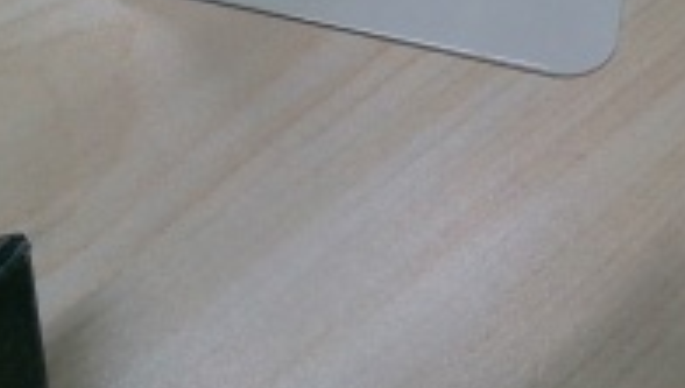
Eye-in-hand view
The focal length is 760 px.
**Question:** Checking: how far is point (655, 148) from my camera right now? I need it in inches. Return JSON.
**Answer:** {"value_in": 4.7}

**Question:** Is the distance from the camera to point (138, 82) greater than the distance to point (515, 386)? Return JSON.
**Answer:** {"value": true}

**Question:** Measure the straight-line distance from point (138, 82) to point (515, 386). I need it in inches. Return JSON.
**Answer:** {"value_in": 2.9}

